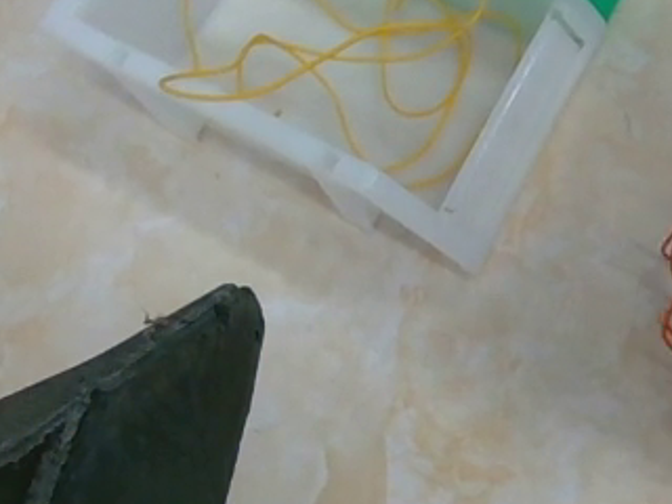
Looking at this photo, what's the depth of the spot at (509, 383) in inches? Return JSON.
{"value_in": 14.4}

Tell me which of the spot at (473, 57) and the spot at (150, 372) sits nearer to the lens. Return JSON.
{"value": "spot at (150, 372)"}

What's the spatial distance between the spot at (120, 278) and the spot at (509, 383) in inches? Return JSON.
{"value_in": 6.7}

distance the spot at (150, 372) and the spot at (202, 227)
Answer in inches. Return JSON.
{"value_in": 11.7}

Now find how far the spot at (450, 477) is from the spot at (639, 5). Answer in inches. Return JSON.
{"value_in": 8.8}

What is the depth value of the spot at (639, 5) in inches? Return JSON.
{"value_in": 15.4}

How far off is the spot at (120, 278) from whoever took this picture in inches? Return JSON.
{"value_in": 16.2}

